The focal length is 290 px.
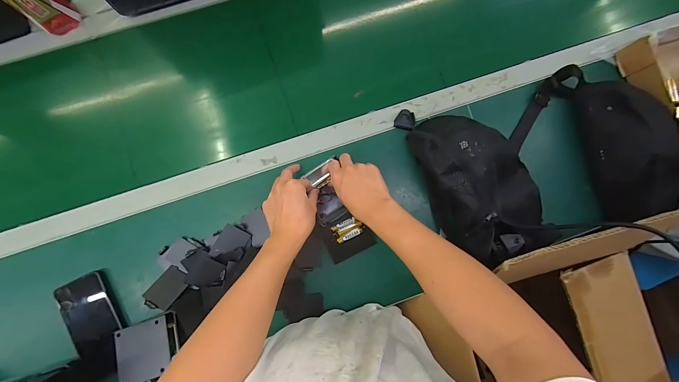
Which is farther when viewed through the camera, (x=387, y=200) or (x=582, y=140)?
(x=582, y=140)

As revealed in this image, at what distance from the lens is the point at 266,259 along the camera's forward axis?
1.205 ft

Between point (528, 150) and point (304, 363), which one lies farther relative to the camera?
point (528, 150)

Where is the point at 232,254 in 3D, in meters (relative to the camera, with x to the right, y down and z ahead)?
(-0.182, 0.107, 0.492)

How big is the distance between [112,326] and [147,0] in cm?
57.6

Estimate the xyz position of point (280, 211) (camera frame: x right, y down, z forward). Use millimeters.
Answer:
(-84, 29, 415)

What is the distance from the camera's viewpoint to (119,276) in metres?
0.509

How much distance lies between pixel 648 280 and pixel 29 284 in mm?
1389

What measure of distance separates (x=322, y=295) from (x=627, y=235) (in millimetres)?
507

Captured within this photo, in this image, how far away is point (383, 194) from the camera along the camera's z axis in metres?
0.420

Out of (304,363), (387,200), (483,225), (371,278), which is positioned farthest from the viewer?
(371,278)

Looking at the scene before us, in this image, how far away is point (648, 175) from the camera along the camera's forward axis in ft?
1.542

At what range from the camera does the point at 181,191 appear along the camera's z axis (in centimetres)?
51.7

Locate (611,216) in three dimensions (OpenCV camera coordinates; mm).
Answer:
(492, 46, 524)

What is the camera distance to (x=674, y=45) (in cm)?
55.7

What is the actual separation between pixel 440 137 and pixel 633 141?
325 millimetres

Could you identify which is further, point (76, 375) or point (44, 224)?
point (44, 224)

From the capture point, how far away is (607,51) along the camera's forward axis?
0.562m

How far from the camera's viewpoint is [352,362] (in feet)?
1.059

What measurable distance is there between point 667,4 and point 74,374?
78.41 inches

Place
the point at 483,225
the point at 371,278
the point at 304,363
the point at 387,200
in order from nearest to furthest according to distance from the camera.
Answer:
the point at 304,363 → the point at 387,200 → the point at 483,225 → the point at 371,278

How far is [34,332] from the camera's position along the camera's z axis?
0.493 m

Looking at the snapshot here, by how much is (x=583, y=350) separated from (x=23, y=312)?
2.985 ft
